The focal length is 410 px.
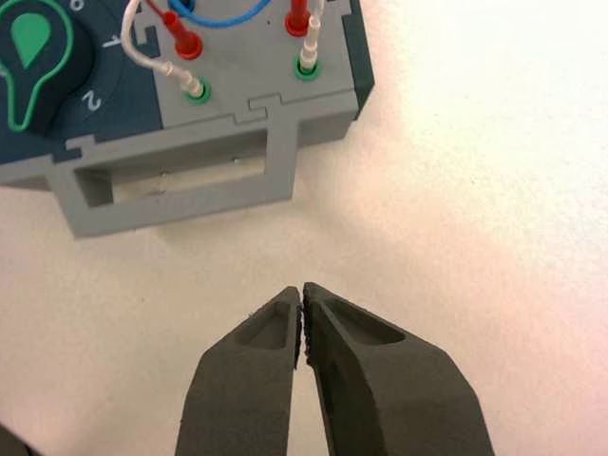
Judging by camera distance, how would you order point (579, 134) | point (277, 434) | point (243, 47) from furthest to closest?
point (579, 134)
point (243, 47)
point (277, 434)

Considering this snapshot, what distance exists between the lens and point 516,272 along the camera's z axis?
0.292 m

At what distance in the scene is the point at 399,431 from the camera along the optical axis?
2.79 inches

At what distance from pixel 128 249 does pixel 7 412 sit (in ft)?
0.528

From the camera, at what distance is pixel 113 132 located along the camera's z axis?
20.3 centimetres

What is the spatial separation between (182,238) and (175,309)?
5.2 cm

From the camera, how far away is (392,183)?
291 millimetres

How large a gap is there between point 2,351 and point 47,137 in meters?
0.195

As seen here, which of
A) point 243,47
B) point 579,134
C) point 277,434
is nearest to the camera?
point 277,434

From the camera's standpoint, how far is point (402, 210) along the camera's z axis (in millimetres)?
291

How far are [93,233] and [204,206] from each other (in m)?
0.061

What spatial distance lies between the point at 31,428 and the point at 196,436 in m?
0.321

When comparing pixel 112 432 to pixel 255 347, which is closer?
pixel 255 347

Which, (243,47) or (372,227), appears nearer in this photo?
(243,47)

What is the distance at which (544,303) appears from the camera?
0.961 feet

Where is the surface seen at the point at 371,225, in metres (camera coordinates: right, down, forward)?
(0.048, -0.002, 0.291)

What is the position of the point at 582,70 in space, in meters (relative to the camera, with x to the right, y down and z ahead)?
(0.192, -0.109, 0.288)

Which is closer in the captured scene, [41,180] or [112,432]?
[41,180]

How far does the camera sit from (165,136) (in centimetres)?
20.3

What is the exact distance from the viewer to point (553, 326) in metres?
0.293

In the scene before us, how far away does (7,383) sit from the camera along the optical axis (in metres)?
0.295

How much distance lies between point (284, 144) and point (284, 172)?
0.045 feet

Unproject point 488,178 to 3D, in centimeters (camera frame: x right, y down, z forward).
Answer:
(12.9, -3.5, 29.0)
